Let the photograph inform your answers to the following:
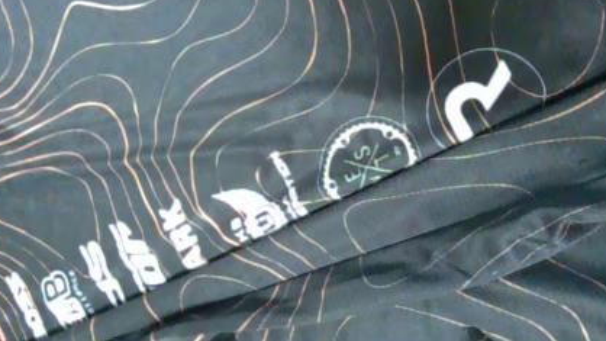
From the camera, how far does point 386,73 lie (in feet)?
0.629

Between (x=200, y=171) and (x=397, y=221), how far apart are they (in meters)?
0.094

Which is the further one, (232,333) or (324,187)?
(232,333)

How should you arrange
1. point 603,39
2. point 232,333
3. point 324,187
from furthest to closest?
point 232,333 > point 324,187 > point 603,39

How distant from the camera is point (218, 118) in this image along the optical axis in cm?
21.9

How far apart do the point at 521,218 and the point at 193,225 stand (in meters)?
0.146

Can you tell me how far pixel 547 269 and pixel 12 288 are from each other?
27.5 cm

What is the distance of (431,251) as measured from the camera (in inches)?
7.46

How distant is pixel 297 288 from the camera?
21.1cm

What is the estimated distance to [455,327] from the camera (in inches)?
7.40

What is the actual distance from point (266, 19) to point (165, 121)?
6.7 cm

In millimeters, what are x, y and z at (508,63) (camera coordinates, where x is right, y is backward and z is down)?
(79, -175, -41)

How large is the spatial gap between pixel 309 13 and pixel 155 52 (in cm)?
7.6

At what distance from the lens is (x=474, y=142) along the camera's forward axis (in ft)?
0.594

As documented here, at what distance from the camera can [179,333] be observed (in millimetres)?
235

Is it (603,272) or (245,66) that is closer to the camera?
(603,272)

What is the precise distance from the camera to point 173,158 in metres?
0.229

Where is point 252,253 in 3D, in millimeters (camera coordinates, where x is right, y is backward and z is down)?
(-23, -218, 38)

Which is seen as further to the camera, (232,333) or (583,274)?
(232,333)

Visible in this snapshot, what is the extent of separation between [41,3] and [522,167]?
0.240 m

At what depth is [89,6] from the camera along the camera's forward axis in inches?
9.40

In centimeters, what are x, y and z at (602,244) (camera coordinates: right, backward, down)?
(11.4, -16.7, 2.8)

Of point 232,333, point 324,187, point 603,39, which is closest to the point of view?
point 603,39
